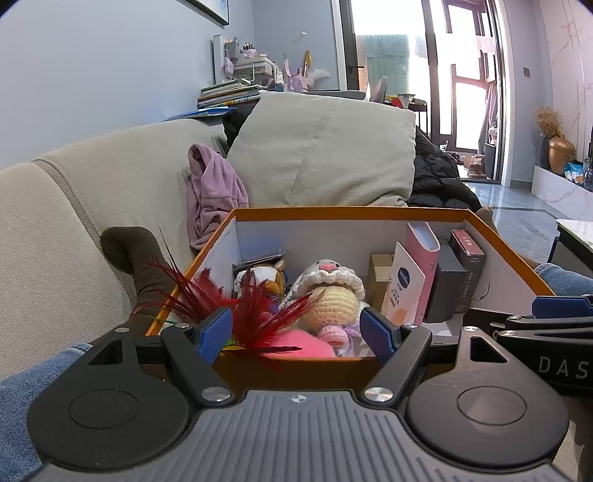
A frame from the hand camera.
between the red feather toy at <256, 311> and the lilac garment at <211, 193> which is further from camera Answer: lilac garment
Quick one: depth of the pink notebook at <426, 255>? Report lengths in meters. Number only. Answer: 0.249
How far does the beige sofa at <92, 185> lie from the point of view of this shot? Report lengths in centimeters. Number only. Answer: 33.0
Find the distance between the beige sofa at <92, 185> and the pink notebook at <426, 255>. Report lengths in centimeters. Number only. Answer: 46.2
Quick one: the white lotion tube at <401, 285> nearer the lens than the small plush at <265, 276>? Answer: yes
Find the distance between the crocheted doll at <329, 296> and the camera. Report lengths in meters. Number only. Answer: 0.239
